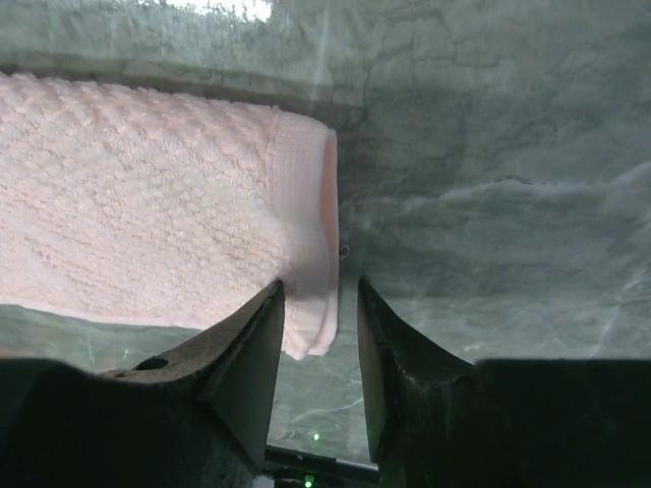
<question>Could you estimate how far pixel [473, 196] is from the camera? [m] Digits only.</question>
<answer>0.109</answer>
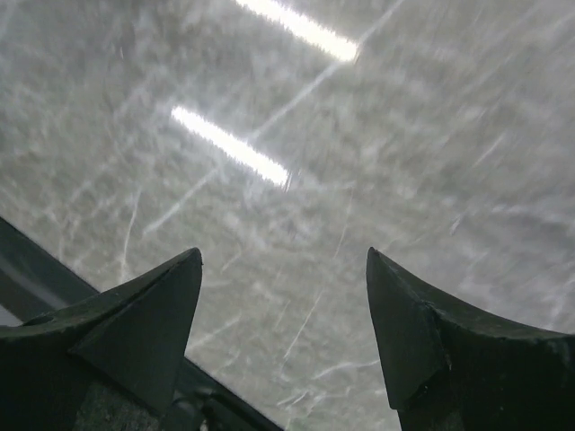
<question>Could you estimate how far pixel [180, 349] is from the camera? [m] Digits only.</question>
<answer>0.122</answer>
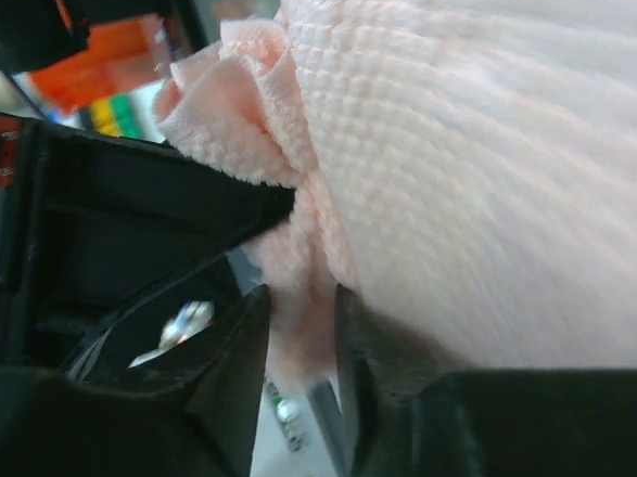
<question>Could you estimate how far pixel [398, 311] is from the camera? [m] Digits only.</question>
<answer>0.126</answer>
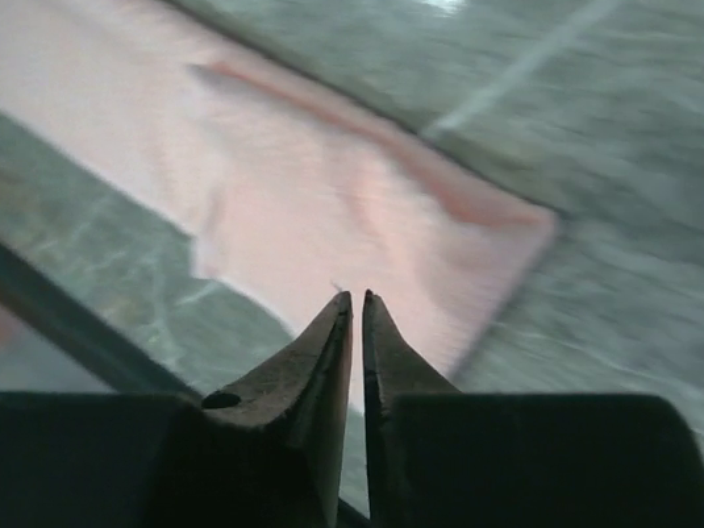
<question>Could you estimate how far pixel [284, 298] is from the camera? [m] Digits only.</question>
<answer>0.279</answer>
